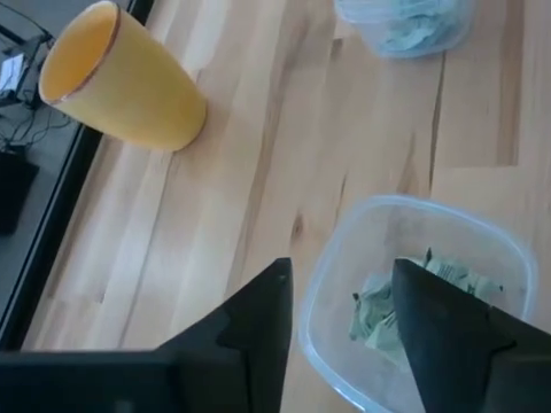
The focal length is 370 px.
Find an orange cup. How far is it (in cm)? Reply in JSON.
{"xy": [114, 80], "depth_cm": 24.8}
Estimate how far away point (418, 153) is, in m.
0.225
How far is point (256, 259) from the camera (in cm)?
25.5
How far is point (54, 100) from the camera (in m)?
0.250
